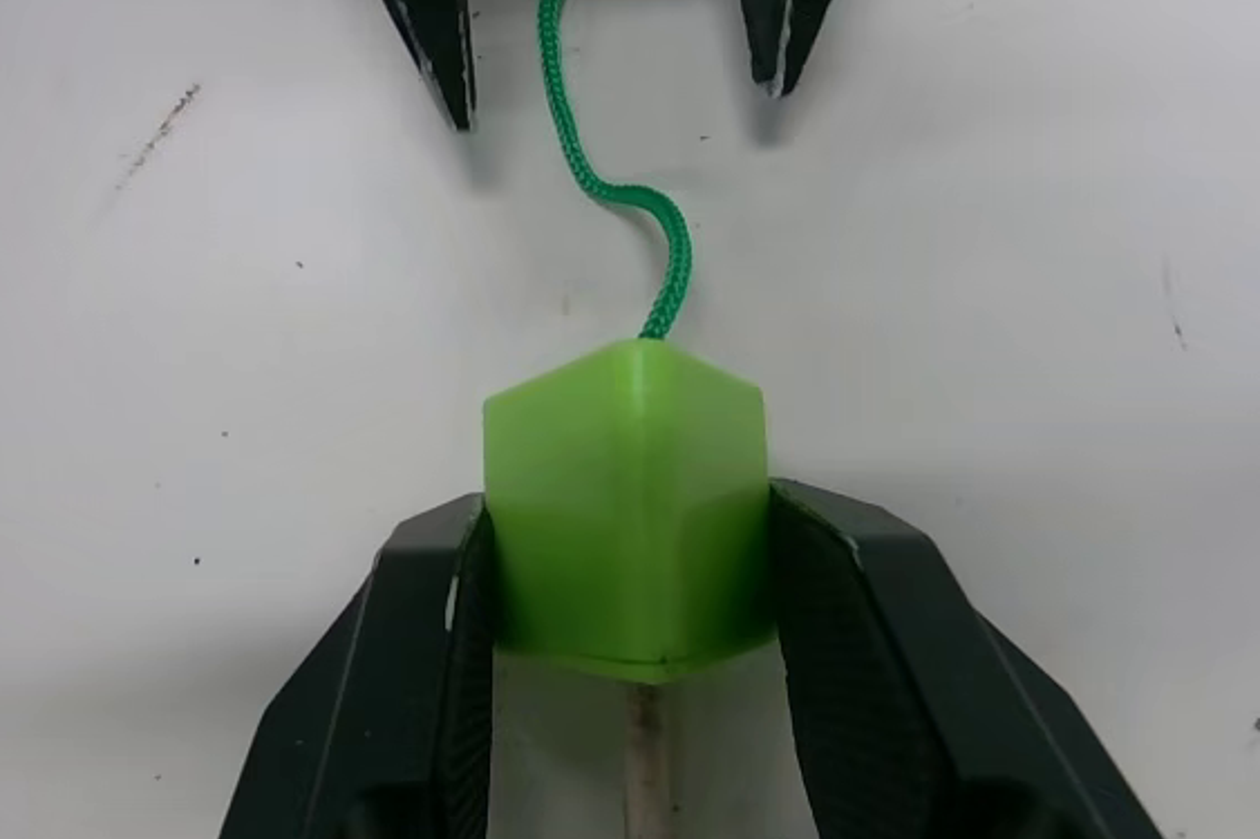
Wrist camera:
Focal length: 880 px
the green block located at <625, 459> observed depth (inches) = 3.1
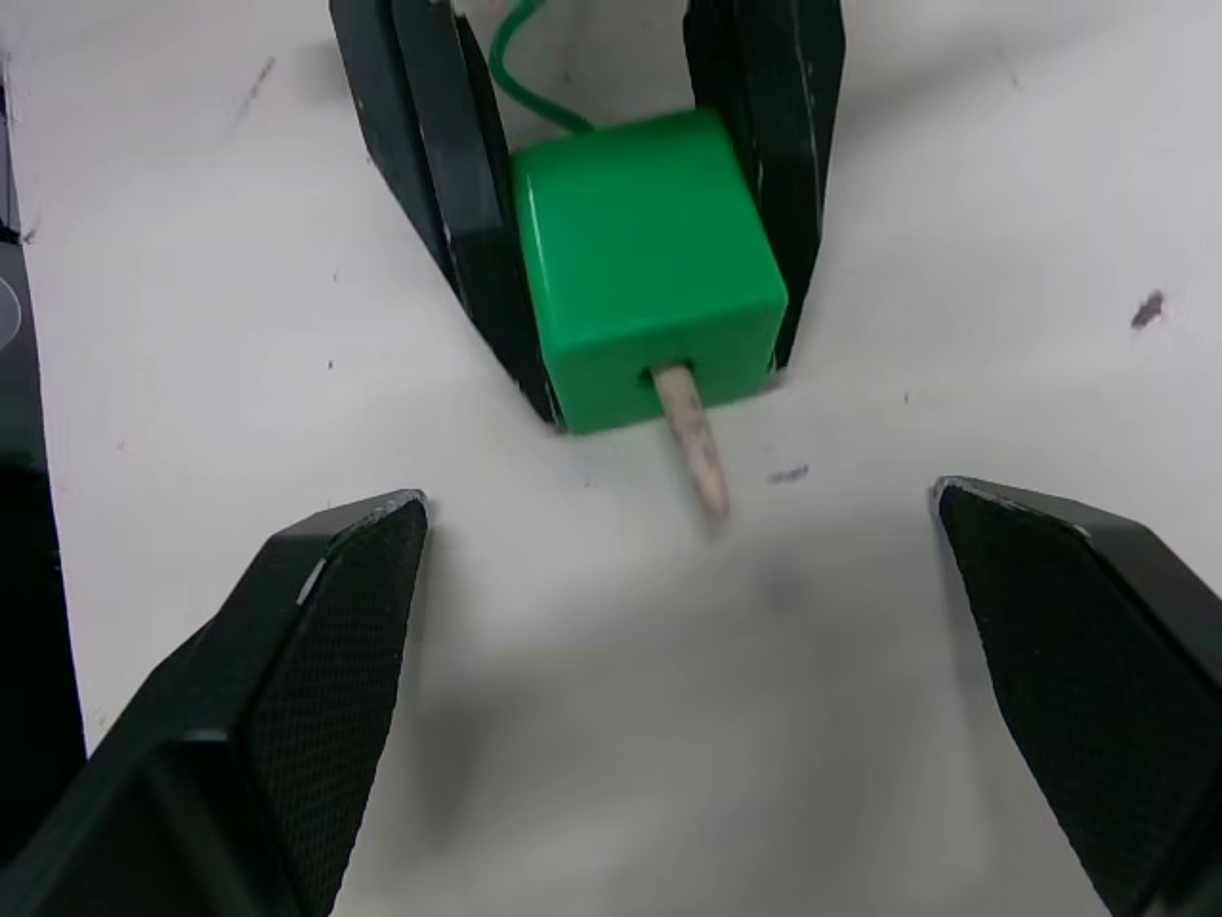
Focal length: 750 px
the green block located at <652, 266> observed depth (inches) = 3.4
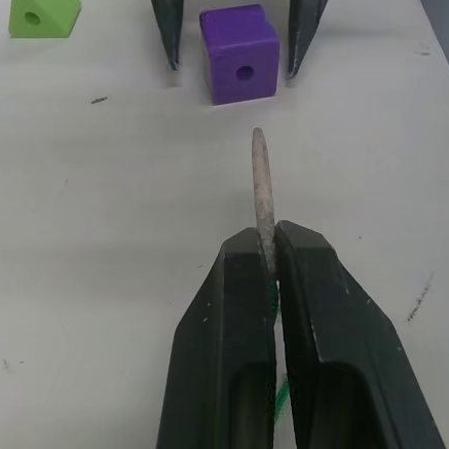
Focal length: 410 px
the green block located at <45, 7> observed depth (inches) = 7.6
